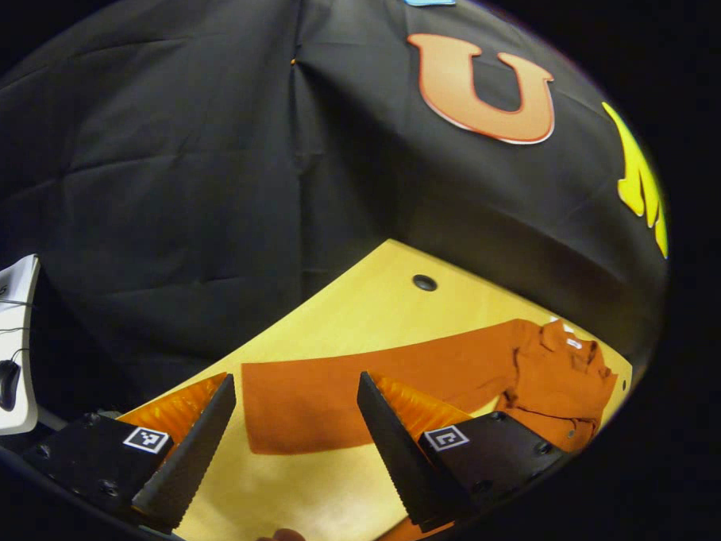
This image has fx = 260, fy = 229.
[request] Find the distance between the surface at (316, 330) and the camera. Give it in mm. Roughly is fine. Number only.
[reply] 279
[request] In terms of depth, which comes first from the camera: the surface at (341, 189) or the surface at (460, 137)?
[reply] surface at (460, 137)
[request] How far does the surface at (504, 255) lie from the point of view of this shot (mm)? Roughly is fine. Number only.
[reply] 438
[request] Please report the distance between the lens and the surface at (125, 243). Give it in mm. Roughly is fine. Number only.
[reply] 391
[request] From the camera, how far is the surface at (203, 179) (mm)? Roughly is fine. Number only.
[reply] 400
